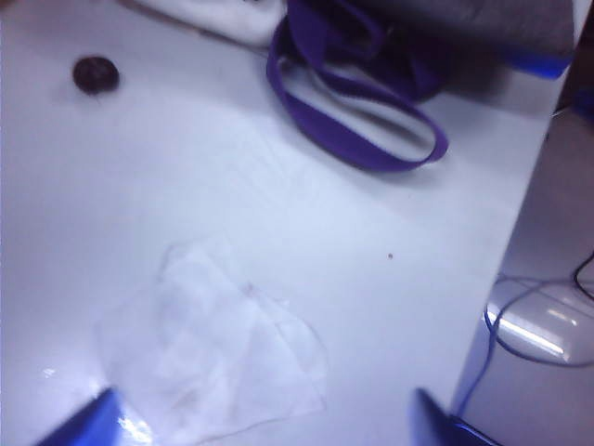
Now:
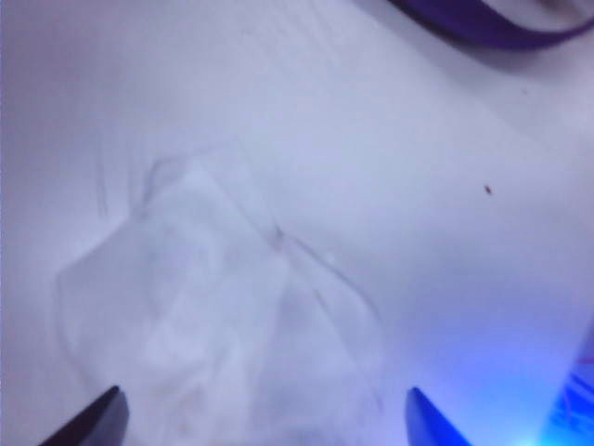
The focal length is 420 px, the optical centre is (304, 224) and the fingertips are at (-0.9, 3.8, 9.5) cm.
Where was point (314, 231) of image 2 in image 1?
[275, 286]
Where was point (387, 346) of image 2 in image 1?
[328, 362]
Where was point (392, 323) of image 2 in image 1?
[331, 346]
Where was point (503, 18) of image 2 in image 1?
[388, 154]
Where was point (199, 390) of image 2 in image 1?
[193, 393]
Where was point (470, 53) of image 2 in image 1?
[372, 175]
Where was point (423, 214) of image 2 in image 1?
[349, 272]
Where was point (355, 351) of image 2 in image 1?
[305, 366]
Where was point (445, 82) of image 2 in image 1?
[358, 192]
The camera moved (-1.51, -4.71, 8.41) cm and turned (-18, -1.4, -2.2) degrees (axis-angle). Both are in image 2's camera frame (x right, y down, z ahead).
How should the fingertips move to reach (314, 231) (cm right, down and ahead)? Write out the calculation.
Match in image 1: (275, 286)
Lens distortion: small
With the camera's turn undone = (275, 286) rotated by (18, 1.4, 2.2) degrees = (285, 152)
Parallax in y = 152 - 231 = -79 px
Pixels from centre = 152 - 224 = -72 px
Depth = (focal length * move down - pixels from centre * move ahead) / parallax = (420 * (-4.71) - (-72) * 8.41) / (-79) = (-1978.2 - (-605.52)) / (-79) = -1372.68 / (-79) = 17.4 cm
Right of the camera = (x - centre x) * depth / focal length = (314 - 304) * 17.4 / 420 = 0.4 cm
Down from the camera = (y - centre y) * depth / focal length = (231 - 224) * 17.4 / 420 = 0.3 cm
From the fingertips = (right, down, depth) - fingertips = (0.4, 0.3, 17.4) - (-0.9, 3.8, 9.5) = (1.3, -3.5, 7.9) cm
Would closing now pinch that exact spot? no
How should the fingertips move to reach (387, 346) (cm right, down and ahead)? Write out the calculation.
Match in image 1: (328, 362)
Lens distortion: small
With the camera's turn undone = (328, 362) rotated by (18, 1.4, 2.2) degrees = (334, 226)
Parallax in y = 226 - 346 = -120 px
Pixels from centre = 226 - 224 = 2 px
Depth = (focal length * move down - pixels from centre * move ahead) / parallax = (420 * (-4.71) - 2 * 8.41) / (-120) = (-1978.2 - 16.82) / (-120) = -1995.02 / (-120) = 16.6 cm
Right of the camera = (x - centre x) * depth / focal length = (387 - 304) * 16.6 / 420 = 3.3 cm
Down from the camera = (y - centre y) * depth / focal length = (346 - 224) * 16.6 / 420 = 4.8 cm
From the fingertips = (right, down, depth) - fingertips = (3.3, 4.8, 16.6) - (-0.9, 3.8, 9.5) = (4.2, 1.0, 7.1) cm
Would closing now pinch that exact spot? no
